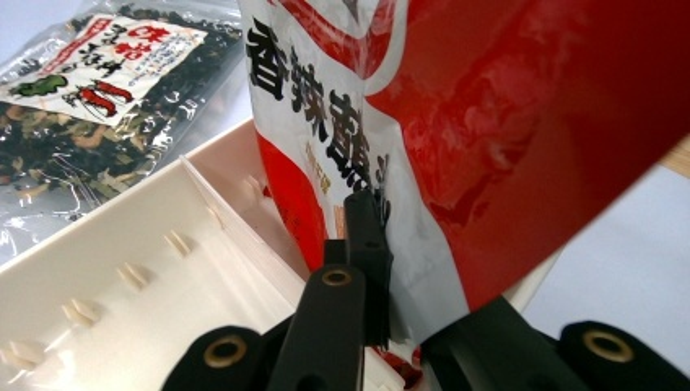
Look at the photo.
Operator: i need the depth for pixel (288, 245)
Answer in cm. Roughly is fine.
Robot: roughly 19cm
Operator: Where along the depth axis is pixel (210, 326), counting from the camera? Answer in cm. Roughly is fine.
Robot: roughly 17cm
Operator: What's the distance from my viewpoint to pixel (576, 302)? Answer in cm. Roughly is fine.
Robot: roughly 18cm
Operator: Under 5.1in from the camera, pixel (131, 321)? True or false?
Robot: false
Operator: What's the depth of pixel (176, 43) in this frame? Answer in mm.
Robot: roughly 273mm
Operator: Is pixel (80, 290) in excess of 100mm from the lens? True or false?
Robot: true
